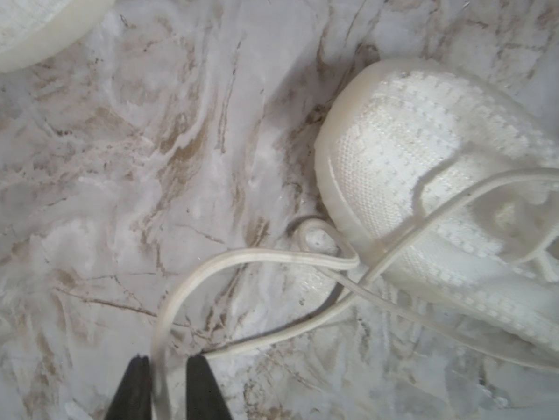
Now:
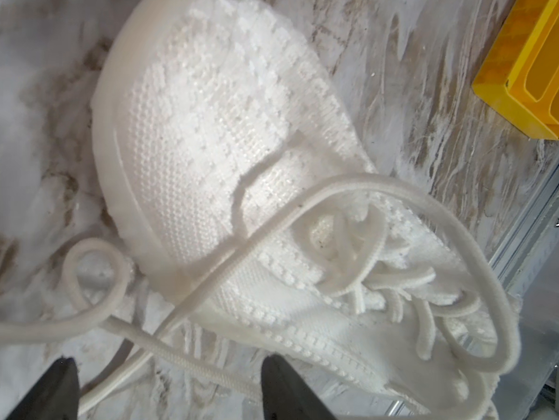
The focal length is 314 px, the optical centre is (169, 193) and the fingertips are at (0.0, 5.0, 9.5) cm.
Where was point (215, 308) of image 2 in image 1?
[404, 269]
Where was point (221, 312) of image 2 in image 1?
[410, 272]
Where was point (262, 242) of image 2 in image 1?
[437, 220]
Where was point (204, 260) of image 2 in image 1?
[392, 232]
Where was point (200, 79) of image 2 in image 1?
[382, 126]
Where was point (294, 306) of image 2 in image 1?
[482, 273]
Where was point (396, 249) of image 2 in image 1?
out of view
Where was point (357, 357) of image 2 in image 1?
out of view
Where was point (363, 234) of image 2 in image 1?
[544, 214]
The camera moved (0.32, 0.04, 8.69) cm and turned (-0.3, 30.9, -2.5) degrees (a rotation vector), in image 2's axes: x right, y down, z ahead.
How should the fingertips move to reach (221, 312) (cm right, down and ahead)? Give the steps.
Match in image 1: (410, 272)
Lens distortion: small
Without the rotation = (410, 272) rotated by (0.3, -30.9, 2.5) degrees = (203, 260)
Shift in y = 260 - 312 = -52 px
Pixels from centre = 260 - 193 = 67 px
Depth = (focal length * move down - pixels from centre * move ahead) / shift = (314 * 0.04 - 67 * 8.69) / (-52) = (12.56 - 582.23) / (-52) = -569.67 / (-52) = 11.0 cm
Right of the camera: about 1.8 cm
Down from the camera: about 3.9 cm
Offset = (right, down, depth) - fingertips = (1.8, 3.9, 11.0) - (0.0, 5.0, 9.5) = (1.8, -1.1, 1.5) cm
Would the fingertips close on that exact spot? no
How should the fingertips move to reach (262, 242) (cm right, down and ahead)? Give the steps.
Match in image 1: (437, 220)
Lens distortion: small
Without the rotation = (437, 220) rotated by (0.3, -30.9, 2.5) degrees = (221, 218)
Shift in x = 221 - 262 = -41 px
Pixels from centre = 221 - 169 = 52 px
Depth = (focal length * move right - pixels from centre * move ahead) / shift = (314 * 0.32 - 52 * 8.69) / (-41) = (100.48 - 451.88) / (-41) = -351.4 / (-41) = 8.6 cm
Right of the camera = (x - centre x) * depth / focal length = (262 - 169) * 8.6 / 314 = 2.5 cm
Down from the camera = (y - centre y) * depth / focal length = (242 - 193) * 8.6 / 314 = 1.3 cm
Offset = (right, down, depth) - fingertips = (2.5, 1.3, 8.6) - (0.0, 5.0, 9.5) = (2.5, -3.7, -0.9) cm
Would the fingertips close on that exact spot? no
